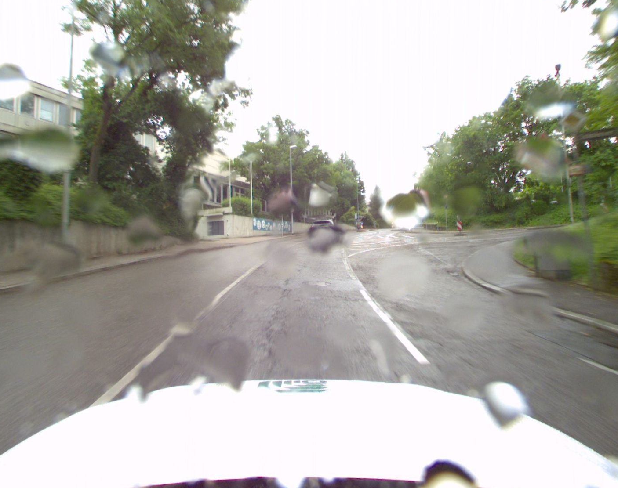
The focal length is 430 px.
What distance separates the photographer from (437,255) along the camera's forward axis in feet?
57.7

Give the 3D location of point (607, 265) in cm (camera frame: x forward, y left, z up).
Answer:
(860, -571, -38)

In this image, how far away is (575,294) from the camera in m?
8.77

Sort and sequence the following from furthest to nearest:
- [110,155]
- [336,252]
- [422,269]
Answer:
[110,155] → [336,252] → [422,269]

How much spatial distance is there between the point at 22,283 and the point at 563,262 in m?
12.4

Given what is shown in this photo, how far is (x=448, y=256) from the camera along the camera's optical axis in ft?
55.8

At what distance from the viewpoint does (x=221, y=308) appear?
25.0 feet

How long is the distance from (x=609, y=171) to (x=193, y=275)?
36.5m

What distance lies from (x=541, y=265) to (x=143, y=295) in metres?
9.29

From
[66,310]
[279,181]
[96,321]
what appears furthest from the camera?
[279,181]

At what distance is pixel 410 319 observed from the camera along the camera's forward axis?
6.98 m

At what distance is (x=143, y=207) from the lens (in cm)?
2161

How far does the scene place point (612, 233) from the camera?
954 cm

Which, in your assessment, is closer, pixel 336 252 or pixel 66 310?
pixel 66 310

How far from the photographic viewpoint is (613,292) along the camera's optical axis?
8450 mm

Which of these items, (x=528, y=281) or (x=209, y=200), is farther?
(x=209, y=200)

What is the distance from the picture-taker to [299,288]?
9998 mm

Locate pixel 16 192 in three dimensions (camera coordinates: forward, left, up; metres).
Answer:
(12.55, 9.07, 1.58)

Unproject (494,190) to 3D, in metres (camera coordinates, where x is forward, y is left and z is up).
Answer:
(40.48, -17.05, 4.99)

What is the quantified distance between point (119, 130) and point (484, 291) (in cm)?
2223

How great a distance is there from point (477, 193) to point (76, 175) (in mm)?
34517

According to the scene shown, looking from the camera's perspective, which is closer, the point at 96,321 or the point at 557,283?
the point at 96,321

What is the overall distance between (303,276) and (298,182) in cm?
4108
